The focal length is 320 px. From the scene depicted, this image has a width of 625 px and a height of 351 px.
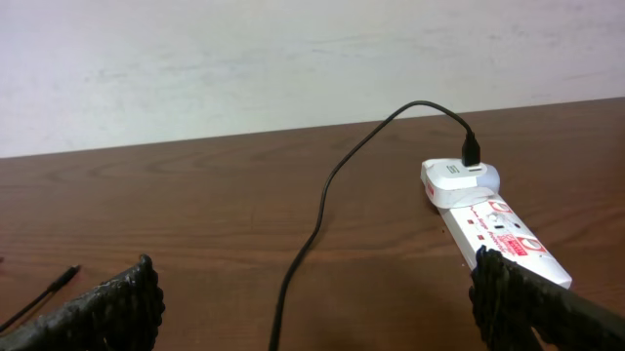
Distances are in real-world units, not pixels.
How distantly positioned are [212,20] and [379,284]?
1.573 feet

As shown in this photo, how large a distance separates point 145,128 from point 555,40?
2.483ft

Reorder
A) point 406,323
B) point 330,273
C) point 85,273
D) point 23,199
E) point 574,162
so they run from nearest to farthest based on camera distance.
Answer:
point 406,323
point 330,273
point 85,273
point 574,162
point 23,199

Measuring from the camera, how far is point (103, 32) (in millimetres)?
534

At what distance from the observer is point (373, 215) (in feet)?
1.21

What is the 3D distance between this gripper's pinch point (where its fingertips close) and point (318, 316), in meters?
0.19

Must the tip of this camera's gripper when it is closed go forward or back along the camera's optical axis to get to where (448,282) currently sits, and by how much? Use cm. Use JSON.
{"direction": "forward", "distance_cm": 18.5}

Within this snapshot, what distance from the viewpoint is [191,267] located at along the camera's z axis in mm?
335

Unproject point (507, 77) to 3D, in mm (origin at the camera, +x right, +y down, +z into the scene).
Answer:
(354, -173, 563)

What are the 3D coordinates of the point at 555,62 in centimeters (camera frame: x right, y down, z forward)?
(42.9, -19.5, 54.8)

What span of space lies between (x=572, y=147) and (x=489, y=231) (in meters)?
0.27

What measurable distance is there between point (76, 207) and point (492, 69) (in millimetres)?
718

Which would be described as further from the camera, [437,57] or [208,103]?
[208,103]

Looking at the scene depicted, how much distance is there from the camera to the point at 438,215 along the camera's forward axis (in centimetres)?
35.5

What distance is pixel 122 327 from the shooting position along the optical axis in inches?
3.15

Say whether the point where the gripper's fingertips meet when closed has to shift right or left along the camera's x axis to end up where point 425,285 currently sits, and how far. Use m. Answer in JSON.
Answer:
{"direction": "right", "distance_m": 0.103}

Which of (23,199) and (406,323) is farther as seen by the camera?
(23,199)

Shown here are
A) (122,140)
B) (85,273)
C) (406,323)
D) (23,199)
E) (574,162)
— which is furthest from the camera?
(122,140)

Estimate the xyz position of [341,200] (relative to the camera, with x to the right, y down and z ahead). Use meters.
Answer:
(0.040, 0.034, 0.403)

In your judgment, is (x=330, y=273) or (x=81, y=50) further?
(x=81, y=50)

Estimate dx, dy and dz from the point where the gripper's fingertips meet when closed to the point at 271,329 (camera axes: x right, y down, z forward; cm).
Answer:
(-3.1, 9.5, 16.8)

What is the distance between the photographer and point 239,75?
0.57m

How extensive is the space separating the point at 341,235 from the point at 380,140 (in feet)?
0.77

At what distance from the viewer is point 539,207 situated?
0.35 metres

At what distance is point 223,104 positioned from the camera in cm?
59.4

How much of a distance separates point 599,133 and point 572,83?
15.4cm

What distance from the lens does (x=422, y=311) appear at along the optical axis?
25.9 cm
